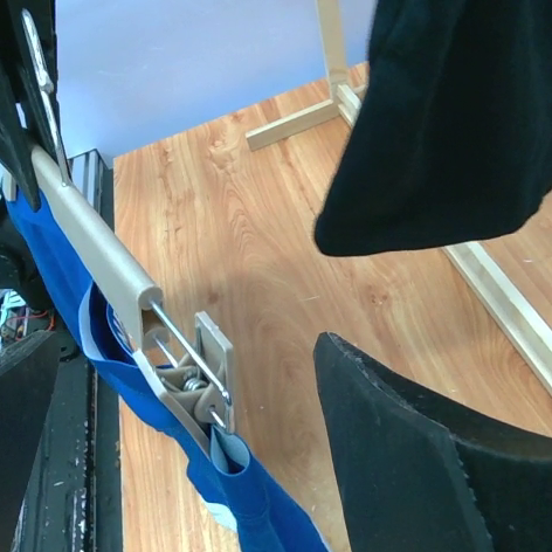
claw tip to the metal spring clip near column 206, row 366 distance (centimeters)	1.0
